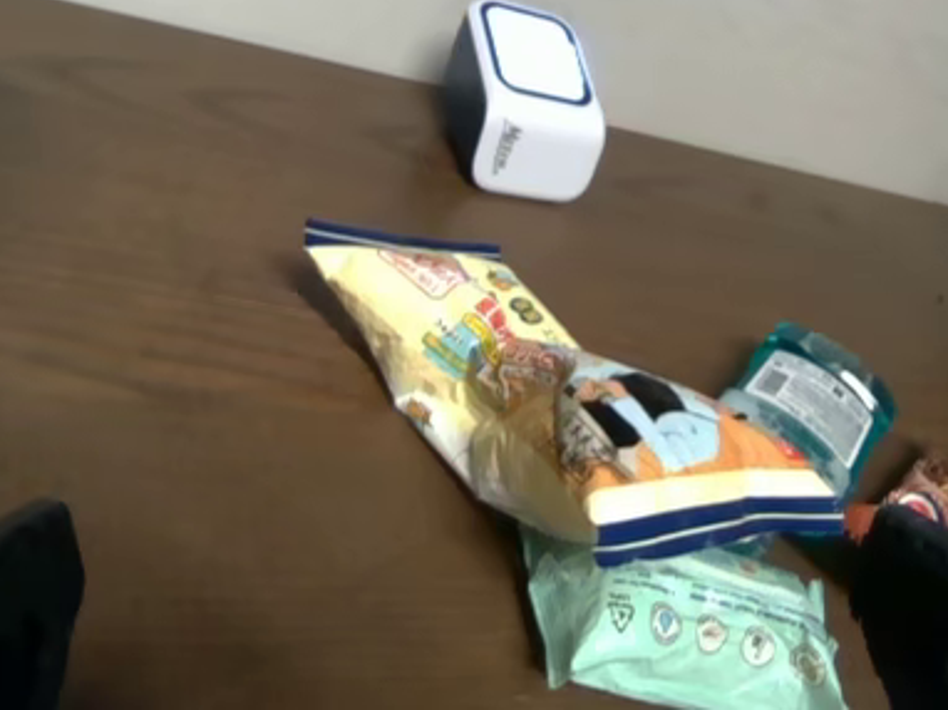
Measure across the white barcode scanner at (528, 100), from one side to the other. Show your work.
Physical span ≈ 10.4 cm
Edges: (445, 100), (596, 100)
Span in the image = 596 - 445 = 151 px
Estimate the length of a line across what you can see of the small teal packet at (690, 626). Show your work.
Physical span ≈ 10.5 cm
Edges: (535, 609), (834, 643)
Span in the image = sqrt((834 - 535)^2 + (643 - 609)^2) = 301 px
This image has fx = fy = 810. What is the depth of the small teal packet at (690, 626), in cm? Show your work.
Distance = focal length * physical span / span in the image = 810 * 10.5 / 301 = 28.3 cm
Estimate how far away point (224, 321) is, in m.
0.344
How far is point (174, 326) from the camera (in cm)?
33.1
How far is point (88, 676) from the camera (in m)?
0.217
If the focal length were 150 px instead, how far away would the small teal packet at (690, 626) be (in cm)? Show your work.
Distance = focal length * physical span / span in the image = 150 * 10.5 / 301 = 5.2 cm
